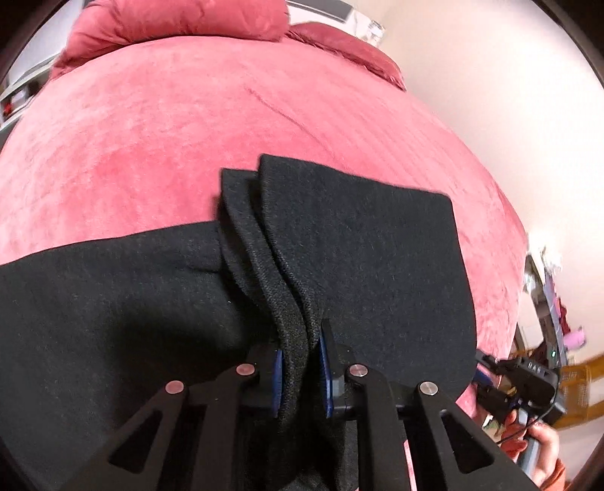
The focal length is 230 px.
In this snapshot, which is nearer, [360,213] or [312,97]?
[360,213]

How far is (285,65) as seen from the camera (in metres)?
0.422

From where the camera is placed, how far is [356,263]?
190mm

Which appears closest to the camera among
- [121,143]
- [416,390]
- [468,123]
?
[416,390]

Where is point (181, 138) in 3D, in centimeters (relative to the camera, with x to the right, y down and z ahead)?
(-13.1, -13.7, 20.7)

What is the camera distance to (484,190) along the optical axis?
23.40 inches

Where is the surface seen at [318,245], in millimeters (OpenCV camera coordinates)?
(15, -12, 175)

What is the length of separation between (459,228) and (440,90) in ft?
6.151

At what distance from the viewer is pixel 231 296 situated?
5.96 inches

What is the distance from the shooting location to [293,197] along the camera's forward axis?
17.7 cm

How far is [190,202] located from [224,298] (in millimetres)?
95

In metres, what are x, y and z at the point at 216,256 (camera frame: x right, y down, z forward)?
(-0.058, -0.003, 0.156)

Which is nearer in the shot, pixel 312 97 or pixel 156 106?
pixel 156 106

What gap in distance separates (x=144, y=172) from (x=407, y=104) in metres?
0.926

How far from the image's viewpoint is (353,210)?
210mm

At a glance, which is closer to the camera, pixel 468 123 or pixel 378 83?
pixel 378 83

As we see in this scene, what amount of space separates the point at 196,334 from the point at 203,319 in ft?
0.036

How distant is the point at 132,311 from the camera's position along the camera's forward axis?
0.119 metres

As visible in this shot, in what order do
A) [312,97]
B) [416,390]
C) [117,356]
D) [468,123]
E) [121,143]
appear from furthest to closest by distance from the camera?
[468,123] > [312,97] > [121,143] > [117,356] > [416,390]

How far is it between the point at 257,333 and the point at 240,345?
1.4 centimetres

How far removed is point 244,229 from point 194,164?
114 mm

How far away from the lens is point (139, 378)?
105mm

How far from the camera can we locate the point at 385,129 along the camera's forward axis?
1.353 ft
